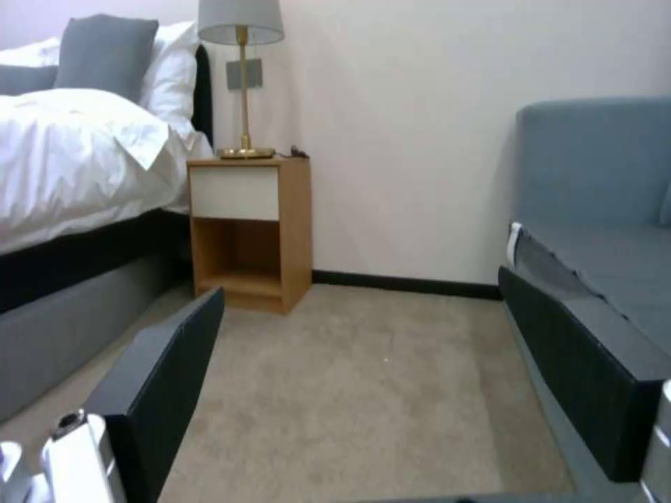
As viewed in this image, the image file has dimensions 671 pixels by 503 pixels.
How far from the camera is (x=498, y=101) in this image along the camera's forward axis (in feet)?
4.163

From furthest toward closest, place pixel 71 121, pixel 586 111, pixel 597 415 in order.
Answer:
pixel 586 111
pixel 71 121
pixel 597 415

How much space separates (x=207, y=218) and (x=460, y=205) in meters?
0.979

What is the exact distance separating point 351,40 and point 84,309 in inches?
45.59

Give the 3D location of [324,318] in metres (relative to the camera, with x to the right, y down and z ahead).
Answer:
(-0.039, 0.194, 1.252)

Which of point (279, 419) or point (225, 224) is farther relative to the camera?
point (225, 224)

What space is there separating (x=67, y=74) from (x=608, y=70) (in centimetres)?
192.7

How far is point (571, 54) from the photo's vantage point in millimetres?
1189

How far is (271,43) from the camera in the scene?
1.443 metres

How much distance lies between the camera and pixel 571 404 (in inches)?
3.67

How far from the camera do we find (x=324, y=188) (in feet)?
4.901

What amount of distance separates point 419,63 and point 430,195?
15.23 inches

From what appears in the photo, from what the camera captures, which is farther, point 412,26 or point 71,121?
point 412,26

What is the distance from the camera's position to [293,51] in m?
1.443

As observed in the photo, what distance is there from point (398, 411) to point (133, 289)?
96.5 cm

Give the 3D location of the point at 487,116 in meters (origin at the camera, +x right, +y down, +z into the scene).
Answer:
(0.571, -0.370, 1.286)

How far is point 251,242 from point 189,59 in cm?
64.0

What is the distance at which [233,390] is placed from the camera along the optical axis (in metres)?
0.894

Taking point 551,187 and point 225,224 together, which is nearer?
point 551,187

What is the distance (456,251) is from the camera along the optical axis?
54.68 inches

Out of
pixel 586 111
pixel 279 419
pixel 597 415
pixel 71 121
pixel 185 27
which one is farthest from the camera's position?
pixel 185 27

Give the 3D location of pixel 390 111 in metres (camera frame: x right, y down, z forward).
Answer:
(0.220, -0.409, 1.377)

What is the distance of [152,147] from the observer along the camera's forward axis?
1.022 meters
